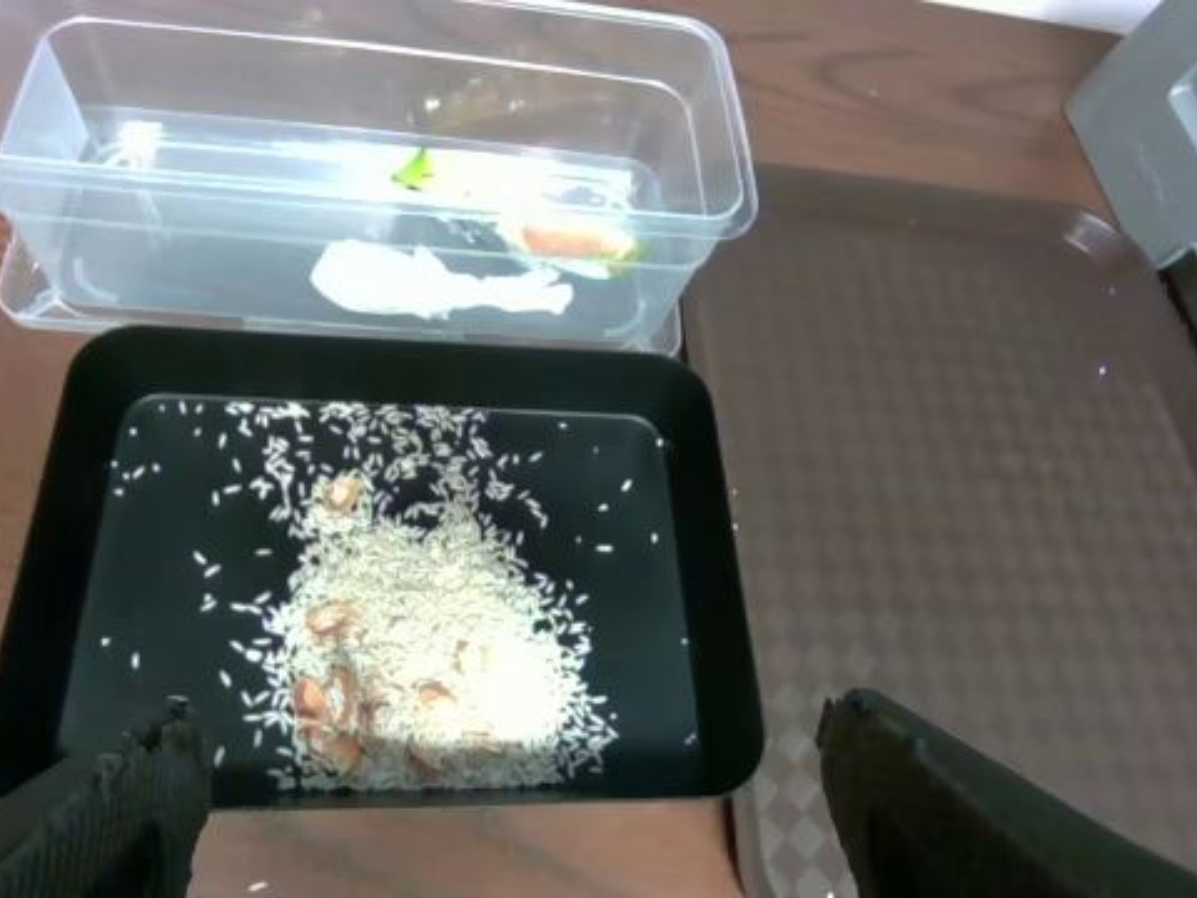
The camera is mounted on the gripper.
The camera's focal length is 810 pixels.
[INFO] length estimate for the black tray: 10.7 in.
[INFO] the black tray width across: 7.5 in.
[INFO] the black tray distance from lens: 12.8 in.
